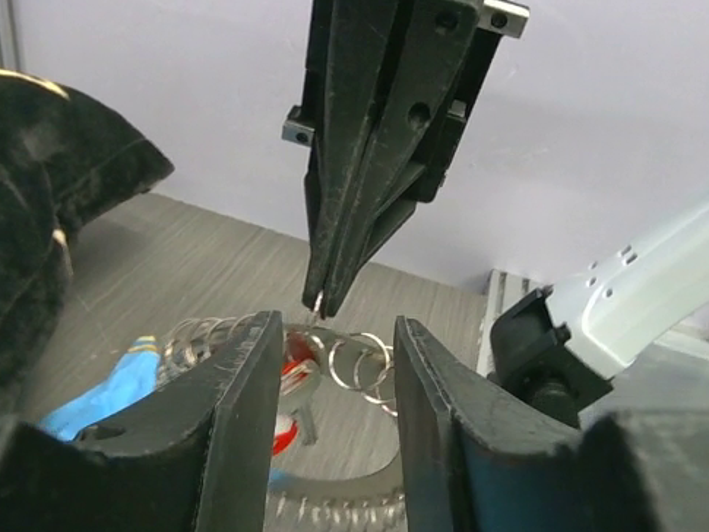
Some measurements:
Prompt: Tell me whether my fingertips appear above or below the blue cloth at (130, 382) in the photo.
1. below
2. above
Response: 2

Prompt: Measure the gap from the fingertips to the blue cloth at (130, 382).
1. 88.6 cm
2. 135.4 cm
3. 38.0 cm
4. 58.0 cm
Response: 3

